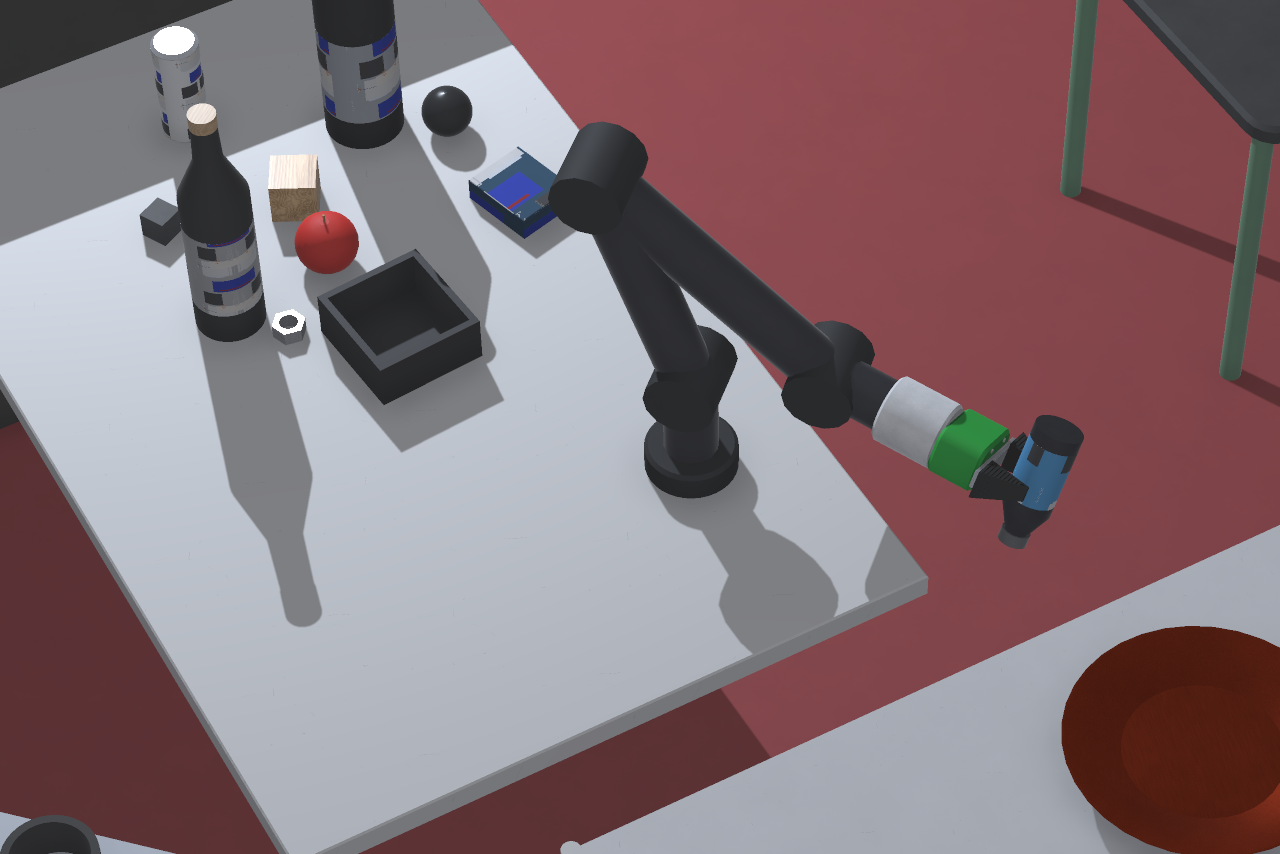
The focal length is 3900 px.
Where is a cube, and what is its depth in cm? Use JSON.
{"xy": [160, 221], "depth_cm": 421.8}
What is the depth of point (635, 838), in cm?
314.3
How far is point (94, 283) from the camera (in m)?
4.20
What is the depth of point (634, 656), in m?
3.86
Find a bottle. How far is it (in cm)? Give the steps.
Position in the image: (1040, 476)
Opposite edges: (1009, 546), (1064, 419)
Span in the image = sqrt((1064 - 1009)**2 + (546 - 419)**2) = 138 px
True span ~ 14.2 cm
Distance = focal length * true span / span in the image = 3900 * 14.2 / 138 = 401.3 cm
